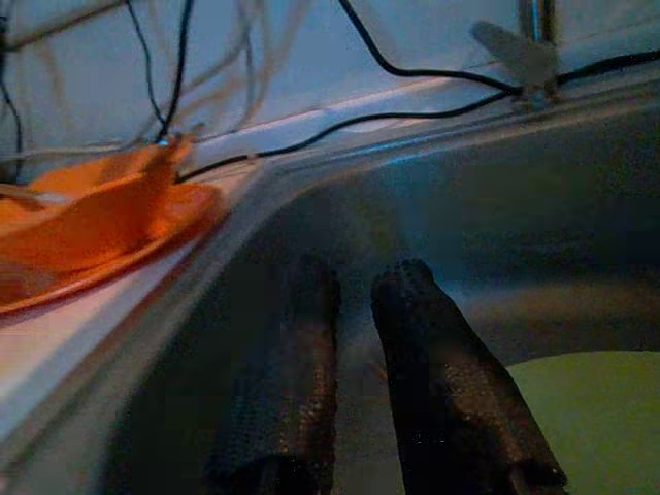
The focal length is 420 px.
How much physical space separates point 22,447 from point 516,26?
0.462 metres

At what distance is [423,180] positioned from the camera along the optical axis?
0.361 m

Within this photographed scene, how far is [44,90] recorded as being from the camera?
0.511 meters

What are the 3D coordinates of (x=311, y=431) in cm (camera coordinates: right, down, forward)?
(-0.2, 2.6, 5.7)

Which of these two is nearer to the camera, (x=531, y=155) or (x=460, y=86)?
(x=531, y=155)

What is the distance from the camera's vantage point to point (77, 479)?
14.0 cm

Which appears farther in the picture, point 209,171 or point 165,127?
point 209,171

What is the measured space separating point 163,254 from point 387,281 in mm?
246

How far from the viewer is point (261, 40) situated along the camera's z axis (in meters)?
0.429

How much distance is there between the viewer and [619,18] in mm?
362

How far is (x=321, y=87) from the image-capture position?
446 mm

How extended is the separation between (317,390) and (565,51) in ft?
1.440

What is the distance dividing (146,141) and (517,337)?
467 mm

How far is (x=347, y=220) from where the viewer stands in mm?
370

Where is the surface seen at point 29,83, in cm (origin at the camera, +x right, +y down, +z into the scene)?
(-37.7, -20.2, 51.1)

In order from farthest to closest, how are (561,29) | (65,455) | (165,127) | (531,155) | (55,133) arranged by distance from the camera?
(55,133), (165,127), (561,29), (531,155), (65,455)

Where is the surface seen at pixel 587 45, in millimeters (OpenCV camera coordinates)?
(237, -183, 374)

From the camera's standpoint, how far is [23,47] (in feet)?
1.601

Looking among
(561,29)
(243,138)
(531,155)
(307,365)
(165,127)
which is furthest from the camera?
(243,138)

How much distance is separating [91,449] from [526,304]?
0.344 m

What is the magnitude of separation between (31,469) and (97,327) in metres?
0.098

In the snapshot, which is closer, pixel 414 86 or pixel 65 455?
pixel 65 455

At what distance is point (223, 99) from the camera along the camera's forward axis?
47.0cm
